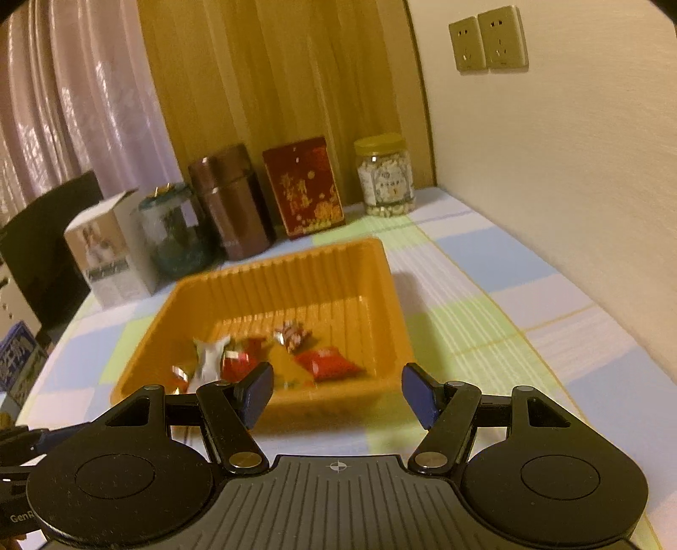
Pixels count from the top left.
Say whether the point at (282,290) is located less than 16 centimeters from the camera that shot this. no
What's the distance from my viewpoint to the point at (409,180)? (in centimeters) 52.4 centimeters
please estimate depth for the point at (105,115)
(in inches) 39.5 inches
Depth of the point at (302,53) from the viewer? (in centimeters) 44.9 centimeters
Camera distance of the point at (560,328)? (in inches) 10.4 inches
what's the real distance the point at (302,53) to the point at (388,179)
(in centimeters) 28.8 centimeters
